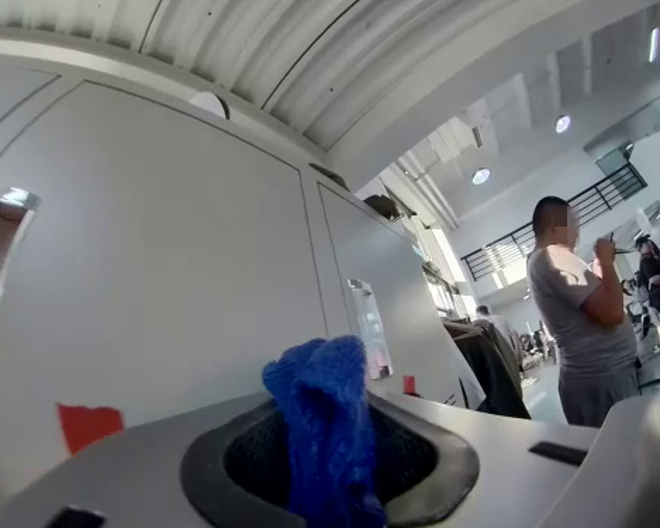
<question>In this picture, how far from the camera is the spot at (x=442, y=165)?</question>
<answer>~446.0cm</answer>
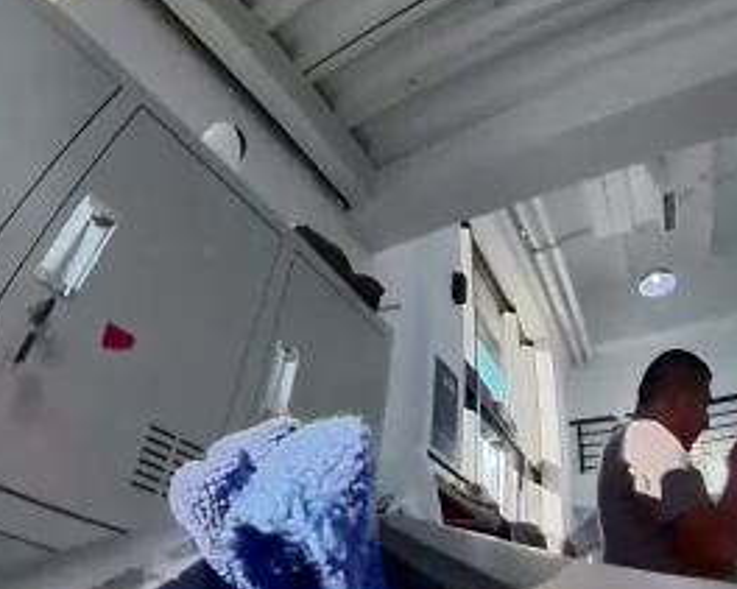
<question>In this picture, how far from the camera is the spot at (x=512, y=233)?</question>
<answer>~459.7cm</answer>
